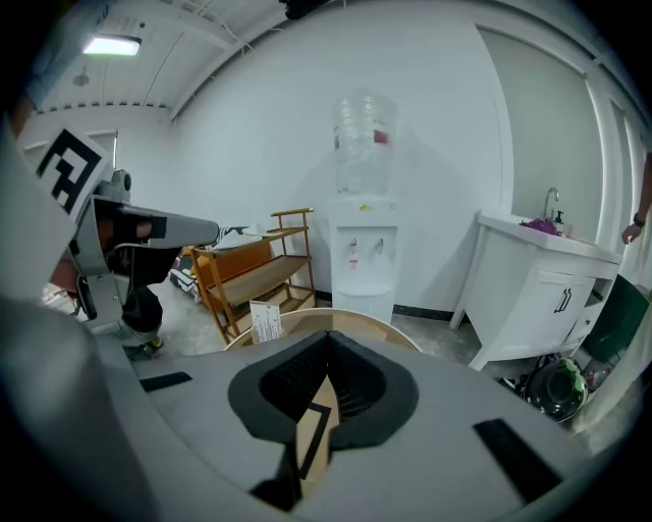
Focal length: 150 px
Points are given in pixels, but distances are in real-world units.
- Judging from the image, how far is the spot at 206,211 from the spot at 199,269?
- About 1.7 m
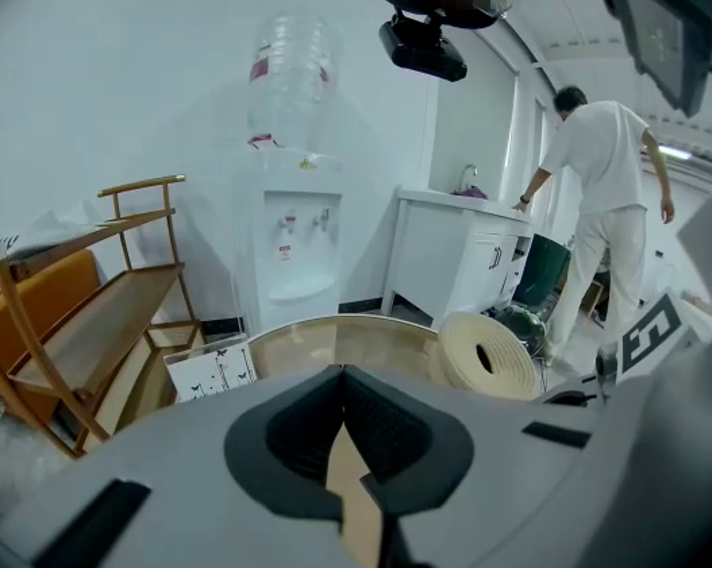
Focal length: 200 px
- Judging from the image, how far is the spot at 350,284 from the spot at 380,172?
- About 0.7 m
